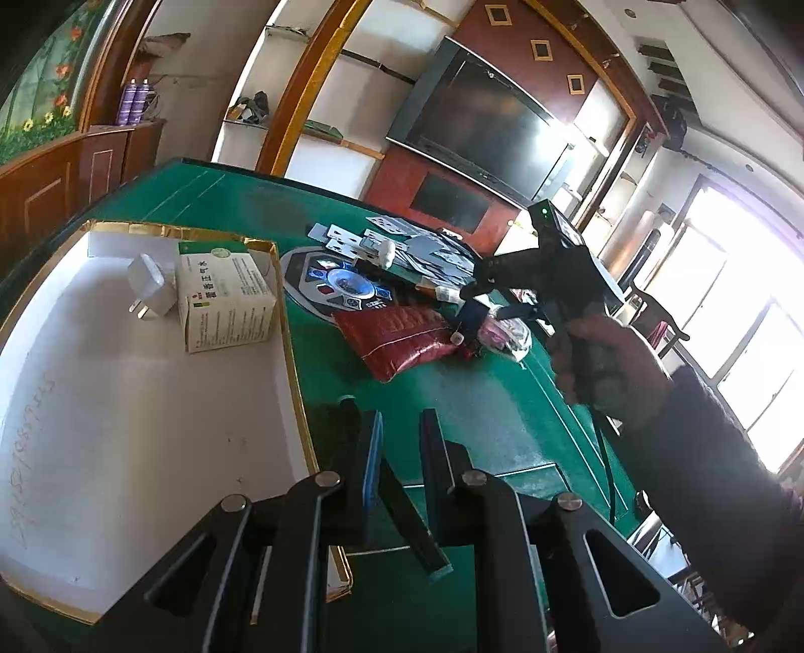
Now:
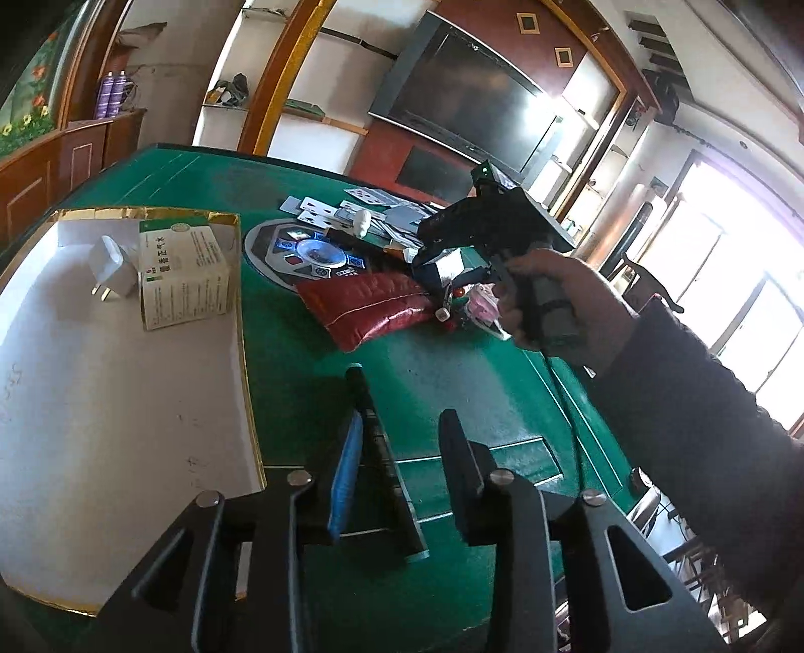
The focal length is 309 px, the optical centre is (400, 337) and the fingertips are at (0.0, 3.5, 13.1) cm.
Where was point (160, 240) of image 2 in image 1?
[202, 265]
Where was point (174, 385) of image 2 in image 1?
[221, 408]
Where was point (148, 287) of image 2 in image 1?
[195, 312]
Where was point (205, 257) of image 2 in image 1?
[250, 286]
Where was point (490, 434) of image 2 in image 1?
[509, 459]
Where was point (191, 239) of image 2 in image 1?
[234, 266]
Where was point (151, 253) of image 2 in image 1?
[195, 277]
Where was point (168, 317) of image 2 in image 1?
[212, 341]
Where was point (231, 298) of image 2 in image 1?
[275, 327]
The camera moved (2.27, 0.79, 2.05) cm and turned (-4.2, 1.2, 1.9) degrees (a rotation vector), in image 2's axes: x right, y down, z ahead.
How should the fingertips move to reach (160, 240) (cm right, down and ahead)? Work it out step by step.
Match in image 1: (202, 265)
Lens distortion: too large to triangulate
Estimated depth ≈ 18.0 cm
Right of the camera ≈ -19.0 cm
Down from the camera ≈ -7.7 cm
Offset = (right, down, depth) - fingertips = (-19.0, -7.7, 18.0) - (0.0, 3.5, 13.1) = (-19.0, -11.2, 4.9) cm
If I closed now, would that point be between the fingertips? no
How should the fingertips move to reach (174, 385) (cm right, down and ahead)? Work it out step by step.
Match in image 1: (221, 408)
Lens distortion: too large to triangulate
Estimated depth ≈ 15.8 cm
Right of the camera ≈ -14.5 cm
Down from the camera ≈ 3.1 cm
Offset = (right, down, depth) - fingertips = (-14.5, 3.1, 15.8) - (0.0, 3.5, 13.1) = (-14.5, -0.4, 2.7) cm
If I closed now, would that point be between the fingertips? no
